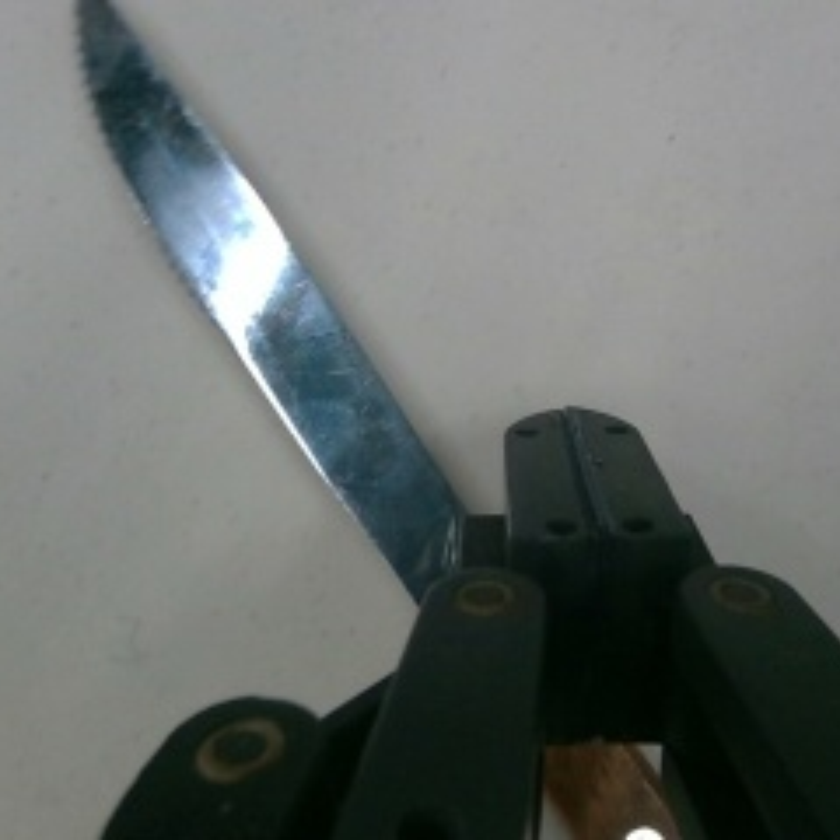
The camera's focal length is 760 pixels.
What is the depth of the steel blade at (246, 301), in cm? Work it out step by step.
Physical size ≈ 1.5 cm
Opposite edges: (217, 322), (300, 263)
Apparent size = √((300 - 217)² + (322 - 263)²) = 102 px
Depth = focal length × physical size / apparent size = 760 × 1.5 / 102 = 11.2 cm
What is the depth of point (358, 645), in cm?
11.0
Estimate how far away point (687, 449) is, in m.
0.117
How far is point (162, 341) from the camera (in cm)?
11.1
